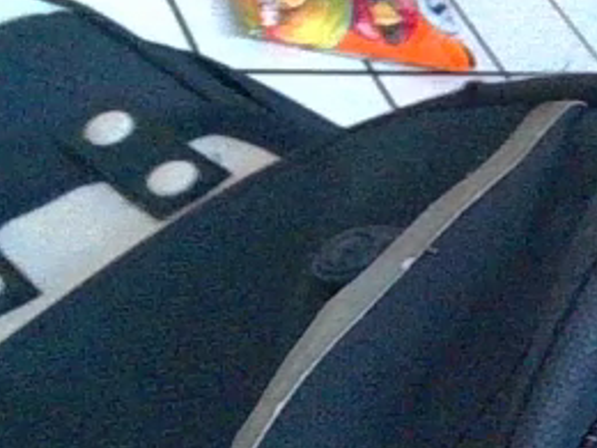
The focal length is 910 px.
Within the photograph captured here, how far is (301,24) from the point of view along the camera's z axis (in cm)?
49.5

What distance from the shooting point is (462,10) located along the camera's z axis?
60.4cm

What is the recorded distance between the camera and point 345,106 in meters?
0.490

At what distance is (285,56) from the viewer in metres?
0.503

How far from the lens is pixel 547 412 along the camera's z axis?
0.092 m

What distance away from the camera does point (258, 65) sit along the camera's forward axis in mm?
489
